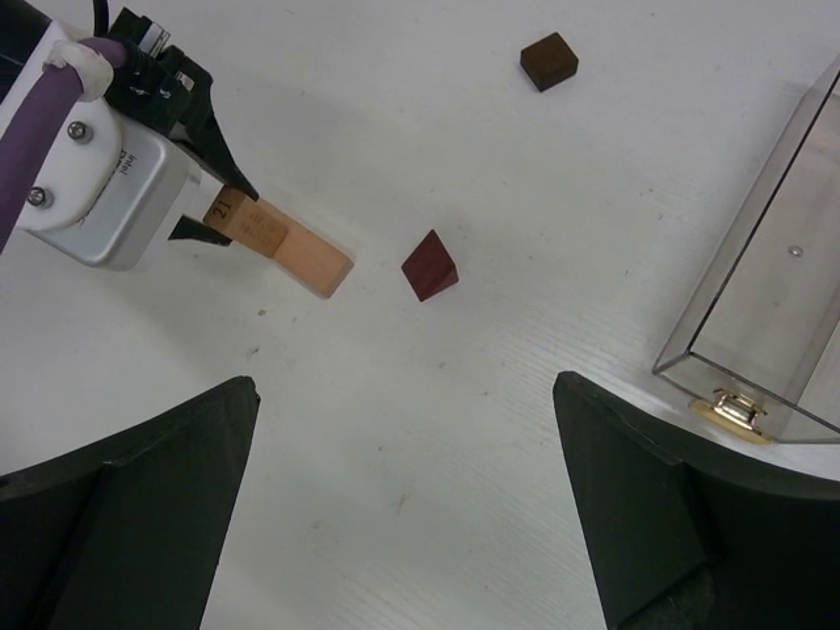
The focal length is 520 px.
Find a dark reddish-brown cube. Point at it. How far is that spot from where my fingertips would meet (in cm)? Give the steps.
Where the fingertips would meet: at (404, 385), depth ~ 14.9 cm
Dark reddish-brown cube: at (429, 269), depth ~ 32.8 cm
Forward = object depth - fingertip depth = 32.8 - 14.9 = 17.9 cm
Right of the fingertips ~ 1.0 cm
Down from the fingertips ~ -5.0 cm
Straight-line distance = sqrt(forward**2 + right**2 + down**2) = sqrt(17.9**2 + 1.0**2 + (-5.0)**2) = 18.6 cm
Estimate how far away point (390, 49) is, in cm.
39.2
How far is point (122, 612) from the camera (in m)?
0.083
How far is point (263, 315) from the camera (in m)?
0.355
